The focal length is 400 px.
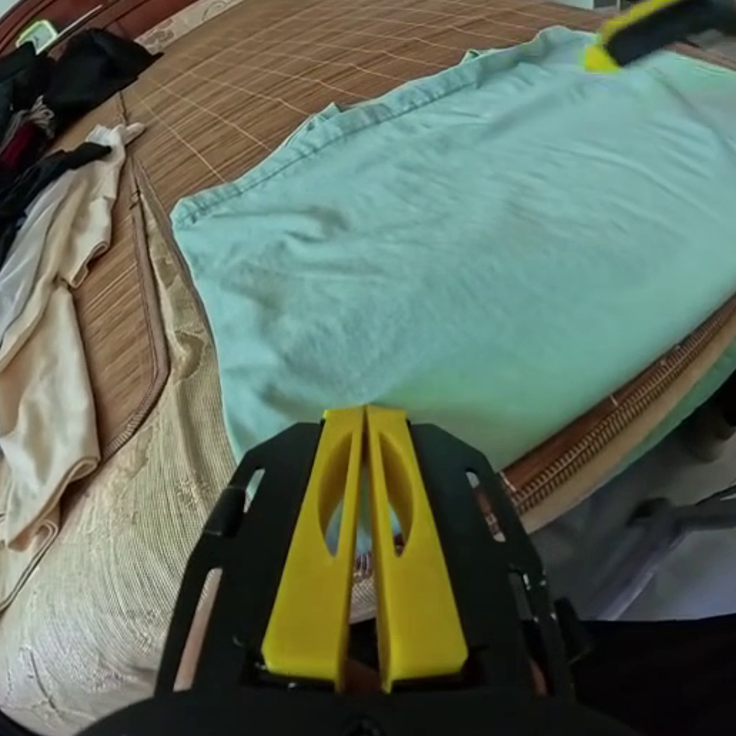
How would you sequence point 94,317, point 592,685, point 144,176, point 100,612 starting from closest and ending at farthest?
point 592,685
point 100,612
point 94,317
point 144,176

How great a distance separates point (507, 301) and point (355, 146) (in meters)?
0.334

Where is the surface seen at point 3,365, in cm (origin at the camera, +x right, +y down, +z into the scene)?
(-49.3, -2.2, 41.4)

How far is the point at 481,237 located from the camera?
29.6cm

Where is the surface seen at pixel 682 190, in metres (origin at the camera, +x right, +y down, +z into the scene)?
(0.274, -0.166, 0.275)

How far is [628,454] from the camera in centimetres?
22.9

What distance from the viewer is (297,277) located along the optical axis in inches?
12.81

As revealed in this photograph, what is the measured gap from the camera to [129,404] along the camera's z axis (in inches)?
14.07

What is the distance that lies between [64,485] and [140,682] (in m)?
0.184

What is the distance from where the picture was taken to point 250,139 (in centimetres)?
59.4

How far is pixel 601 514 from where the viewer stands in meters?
0.865

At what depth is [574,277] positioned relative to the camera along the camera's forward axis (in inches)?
9.99

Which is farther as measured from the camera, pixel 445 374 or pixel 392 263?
pixel 392 263

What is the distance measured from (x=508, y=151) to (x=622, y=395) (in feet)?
0.933

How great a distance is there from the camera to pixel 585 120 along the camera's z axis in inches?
14.96

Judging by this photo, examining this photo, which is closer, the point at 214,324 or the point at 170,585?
the point at 170,585

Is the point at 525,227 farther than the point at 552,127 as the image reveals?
No

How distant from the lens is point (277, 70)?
0.771m

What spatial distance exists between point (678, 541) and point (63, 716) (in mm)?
984

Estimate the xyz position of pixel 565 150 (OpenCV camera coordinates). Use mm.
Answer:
(196, -224, 351)

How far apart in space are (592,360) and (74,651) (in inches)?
16.72

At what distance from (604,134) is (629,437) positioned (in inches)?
13.10

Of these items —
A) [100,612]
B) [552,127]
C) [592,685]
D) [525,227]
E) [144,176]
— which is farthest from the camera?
[144,176]
